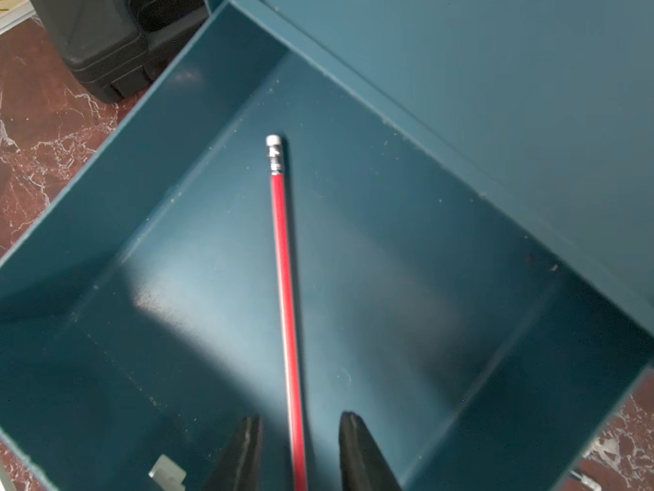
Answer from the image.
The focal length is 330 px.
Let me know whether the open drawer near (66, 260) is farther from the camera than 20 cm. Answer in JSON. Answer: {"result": false}
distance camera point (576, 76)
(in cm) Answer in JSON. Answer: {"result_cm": 12}
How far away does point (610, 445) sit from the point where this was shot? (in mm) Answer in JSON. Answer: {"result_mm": 325}
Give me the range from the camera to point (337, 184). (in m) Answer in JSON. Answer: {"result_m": 0.17}
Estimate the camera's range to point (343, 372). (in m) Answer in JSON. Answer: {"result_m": 0.16}
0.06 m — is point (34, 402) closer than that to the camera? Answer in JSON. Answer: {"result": false}
